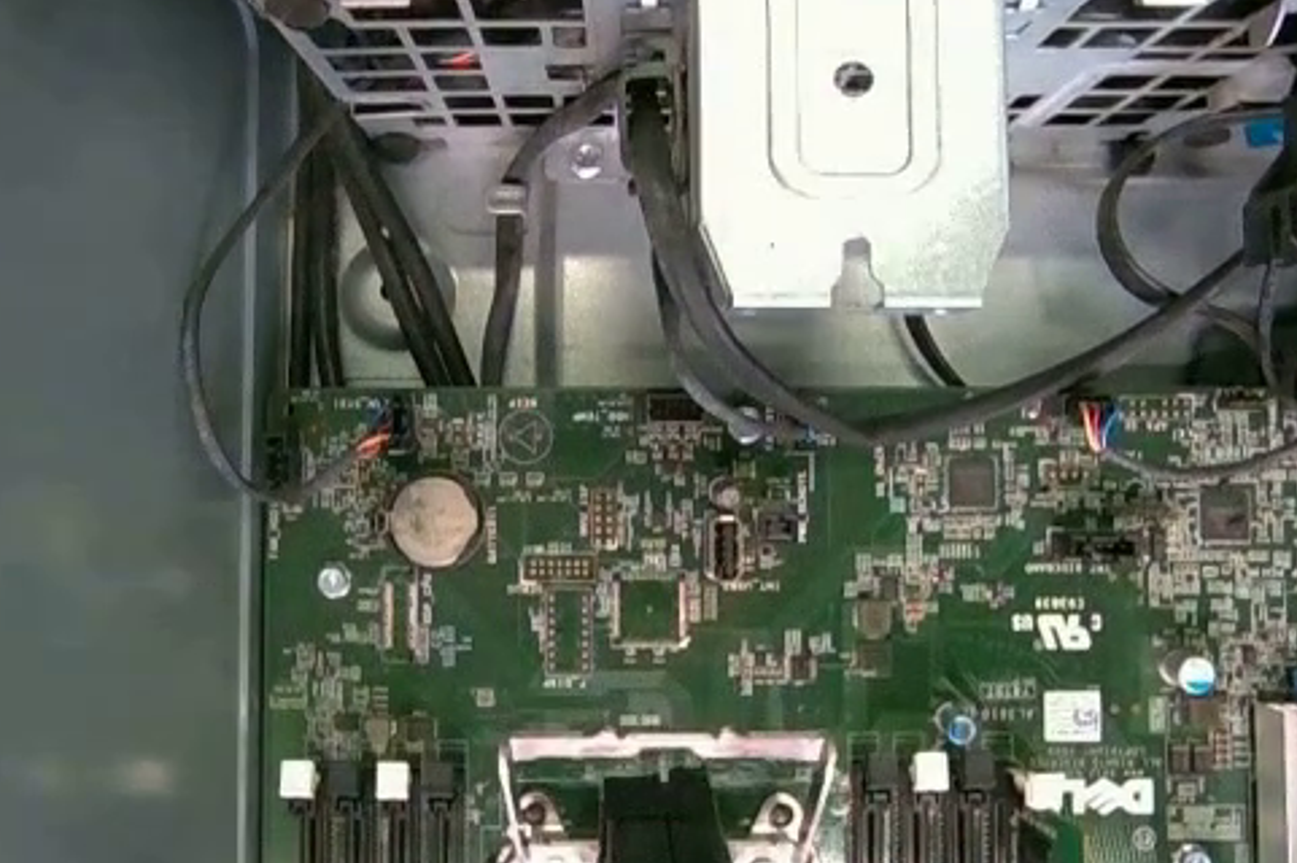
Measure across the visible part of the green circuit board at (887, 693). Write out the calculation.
True size ~ 22.6 cm
Opposite edges: (266, 653), (1254, 717)
Apparent size = sqrt((1254 - 266)**2 + (717 - 653)**2) = 990 px
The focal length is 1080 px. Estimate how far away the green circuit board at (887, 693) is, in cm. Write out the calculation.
Depth = focal length * true size / apparent size = 1080 * 22.6 / 990 = 24.7 cm
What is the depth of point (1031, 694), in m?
0.242
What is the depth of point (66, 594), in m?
0.161
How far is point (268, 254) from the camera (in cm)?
25.1
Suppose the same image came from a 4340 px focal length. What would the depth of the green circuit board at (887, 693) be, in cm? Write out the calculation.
Depth = focal length * true size / apparent size = 4340 * 22.6 / 990 = 99.1 cm
